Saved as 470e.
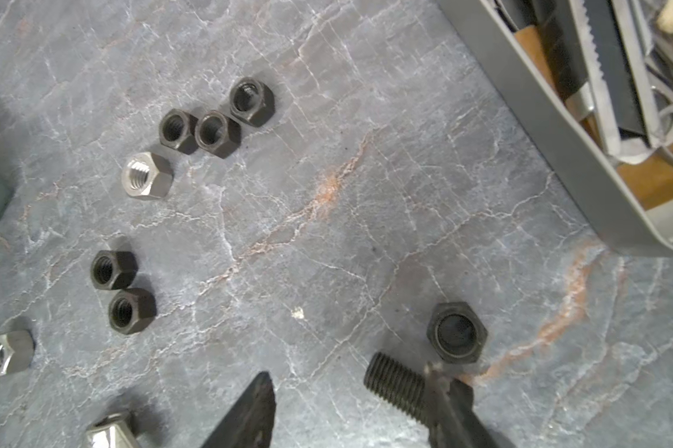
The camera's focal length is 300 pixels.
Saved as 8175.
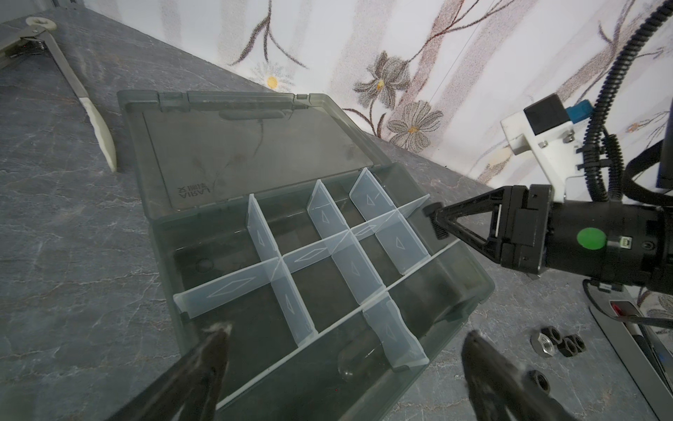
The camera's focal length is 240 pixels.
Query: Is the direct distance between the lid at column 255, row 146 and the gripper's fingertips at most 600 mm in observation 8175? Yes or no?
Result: yes
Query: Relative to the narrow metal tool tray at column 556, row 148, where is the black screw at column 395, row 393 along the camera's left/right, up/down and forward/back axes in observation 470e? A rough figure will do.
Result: 60 mm left / 90 mm down / 5 mm forward
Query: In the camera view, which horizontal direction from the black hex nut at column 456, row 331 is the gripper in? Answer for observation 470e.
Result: left
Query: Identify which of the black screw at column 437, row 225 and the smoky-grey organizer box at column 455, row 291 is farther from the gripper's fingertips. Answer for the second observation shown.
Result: the smoky-grey organizer box
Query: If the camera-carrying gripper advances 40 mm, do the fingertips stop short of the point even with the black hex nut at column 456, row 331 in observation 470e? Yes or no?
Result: no
